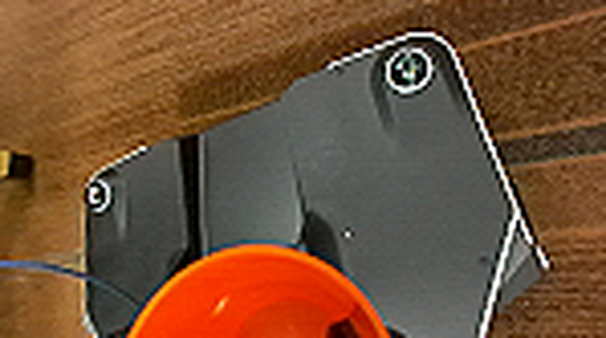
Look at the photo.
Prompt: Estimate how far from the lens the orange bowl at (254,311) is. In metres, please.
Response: 0.153 metres.

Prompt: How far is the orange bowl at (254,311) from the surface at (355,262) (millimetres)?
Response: 285 millimetres.

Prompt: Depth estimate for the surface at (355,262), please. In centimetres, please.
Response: 42.1 centimetres.

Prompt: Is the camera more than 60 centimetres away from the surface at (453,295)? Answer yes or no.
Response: No.

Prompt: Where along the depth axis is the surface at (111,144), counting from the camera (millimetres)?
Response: 1023 millimetres.

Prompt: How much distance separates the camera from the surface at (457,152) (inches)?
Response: 15.8 inches.

